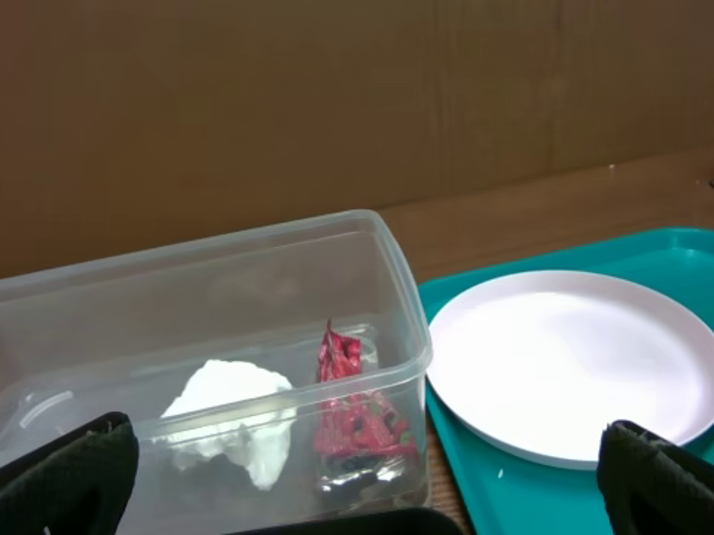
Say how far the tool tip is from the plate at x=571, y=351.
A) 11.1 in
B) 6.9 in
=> A
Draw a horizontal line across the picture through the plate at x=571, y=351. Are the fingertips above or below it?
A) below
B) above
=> A
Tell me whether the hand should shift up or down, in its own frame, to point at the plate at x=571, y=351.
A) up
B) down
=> B
